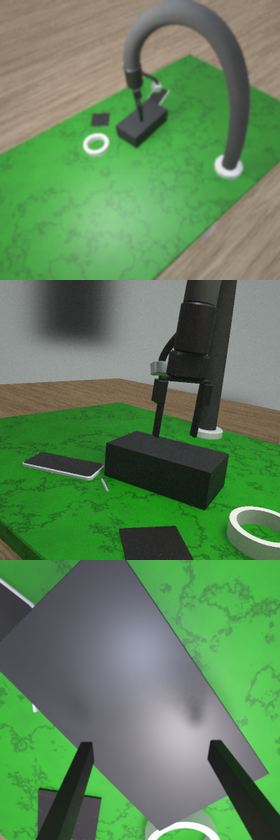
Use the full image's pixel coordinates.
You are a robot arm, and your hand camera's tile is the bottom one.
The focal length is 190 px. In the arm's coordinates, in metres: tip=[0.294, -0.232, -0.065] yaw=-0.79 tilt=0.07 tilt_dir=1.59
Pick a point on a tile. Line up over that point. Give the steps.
Tile: pixel (84, 817)
Spot straight below the gripper: (150, 730)
Error right in the picture: about -0.081 m
Error up in the picture: about -0.162 m
Picture right, in the arm's axes = (cos(yaw), sin(yaw)) = (cos(-0.79), sin(-0.79)) = (0.704, -0.710)
Picture up, in the arm's axes = (-sin(yaw), cos(yaw)) = (0.710, 0.704)
Move = error right * picture right + error up * picture up = -0.081 * (0.704, -0.710) + (-0.162) * (0.710, 0.704) = (-0.172, -0.057) m
New position = tip + move = (0.294, -0.232) + (-0.172, -0.057) = (0.122, -0.289) m
Distance to move = sqrt((-0.172)^2 + (-0.057)^2) = 0.181 m
Already lined up (within 0.02 m)? 0.181 >= 0.02, so no
